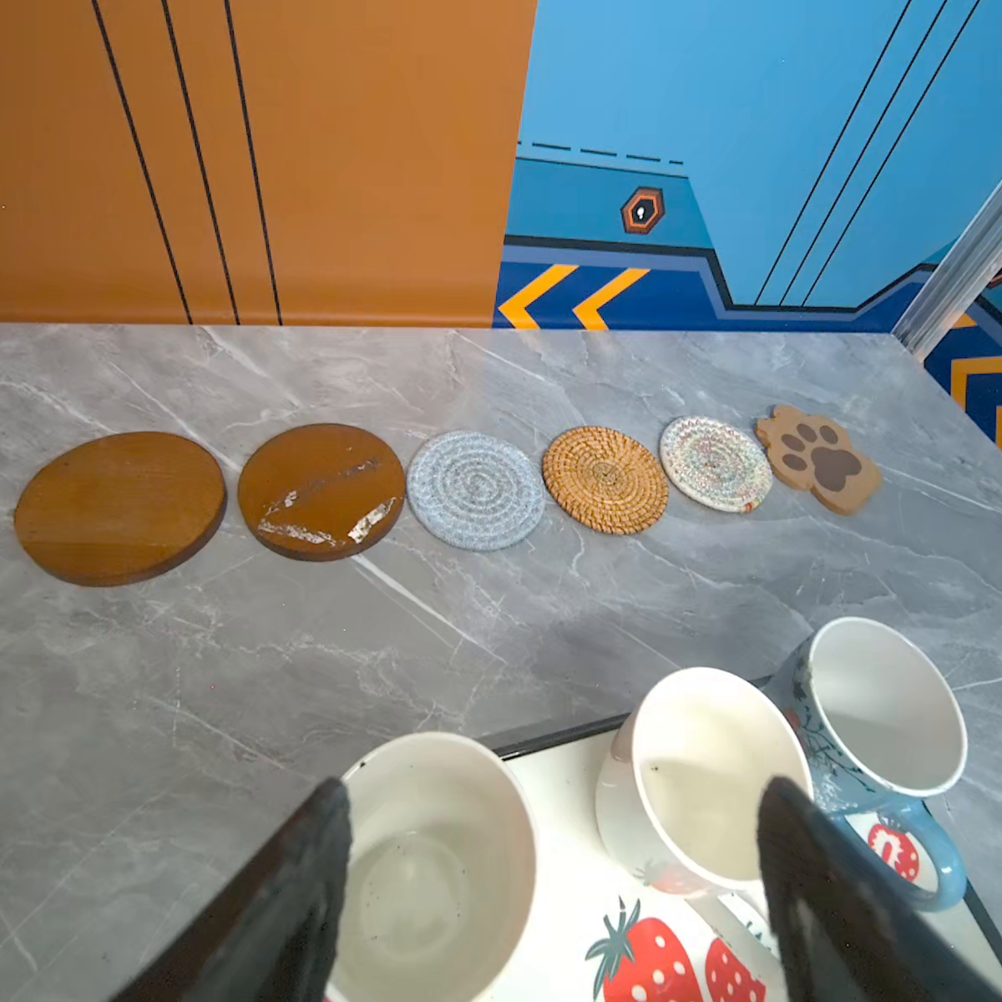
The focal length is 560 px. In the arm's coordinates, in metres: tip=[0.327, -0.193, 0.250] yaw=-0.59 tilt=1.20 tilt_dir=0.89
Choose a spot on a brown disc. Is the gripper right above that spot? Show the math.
Brown disc: at (123, 506)
Where the gripper would land: (434, 953)
Offset right in the picture: about -0.222 m
Offset up in the picture: about 0.205 m
Picture right, in the arm's axes = (cos(yaw), sin(yaw)) = (cos(-0.59), sin(-0.59)) = (0.831, -0.556)
Picture up, in the arm's axes = (-sin(yaw), cos(yaw)) = (0.556, 0.831)
Move = offset right * picture right + offset up * picture up = -0.222 * (0.831, -0.556) + 0.205 * (0.556, 0.831) = (-0.071, 0.294) m
New position = tip + move = (0.327, -0.193) + (-0.071, 0.294) = (0.256, 0.101) m
Distance to move = sqrt((-0.071)^2 + 0.294^2) = 0.302 m
Lined up (within 0.02 m)? 0.302 >= 0.02, so no
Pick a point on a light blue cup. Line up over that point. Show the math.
Light blue cup: at (863, 697)
Where the gripper would land: (434, 953)
Offset right in the picture: about 0.219 m
Offset up in the picture: about 0.103 m
Picture right, in the arm's axes = (cos(yaw), sin(yaw)) = (cos(-0.59), sin(-0.59)) = (0.831, -0.556)
Picture up, in the arm's axes = (-sin(yaw), cos(yaw)) = (0.556, 0.831)
Move = offset right * picture right + offset up * picture up = 0.219 * (0.831, -0.556) + 0.103 * (0.556, 0.831) = (0.239, -0.036) m
New position = tip + move = (0.327, -0.193) + (0.239, -0.036) = (0.566, -0.229) m
Distance to move = sqrt(0.239^2 + (-0.036)^2) = 0.242 m
Lined up before moving (within 0.02 m)? 0.242 >= 0.02, so no
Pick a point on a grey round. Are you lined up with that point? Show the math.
Grey round: at (473, 478)
Where the gripper would land: (434, 953)
Offset right in the picture: about -0.008 m, ignoring height (the point only appears right of the landing spot because of the viewpoint)
Offset up in the picture: about 0.273 m
Picture right, in the arm's axes = (cos(yaw), sin(yaw)) = (cos(-0.59), sin(-0.59)) = (0.831, -0.556)
Picture up, in the arm's axes = (-sin(yaw), cos(yaw)) = (0.556, 0.831)
Move = offset right * picture right + offset up * picture up = -0.008 * (0.831, -0.556) + 0.273 * (0.556, 0.831) = (0.145, 0.231) m
New position = tip + move = (0.327, -0.193) + (0.145, 0.231) = (0.472, 0.038) m
Distance to move = sqrt(0.145^2 + 0.231^2) = 0.273 m
Lined up (within 0.02 m)? 0.273 >= 0.02, so no
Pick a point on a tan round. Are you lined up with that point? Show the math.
Tan round: at (602, 471)
Where the gripper would land: (434, 953)
Offset right in the picture: about 0.096 m
Offset up in the picture: about 0.299 m
Picture right, in the arm's axes = (cos(yaw), sin(yaw)) = (cos(-0.59), sin(-0.59)) = (0.831, -0.556)
Picture up, in the arm's axes = (-sin(yaw), cos(yaw)) = (0.556, 0.831)
Move = offset right * picture right + offset up * picture up = 0.096 * (0.831, -0.556) + 0.299 * (0.556, 0.831) = (0.246, 0.195) m
New position = tip + move = (0.327, -0.193) + (0.246, 0.195) = (0.573, 0.002) m
Distance to move = sqrt(0.246^2 + 0.195^2) = 0.314 m
Lined up (within 0.02 m)? 0.314 >= 0.02, so no
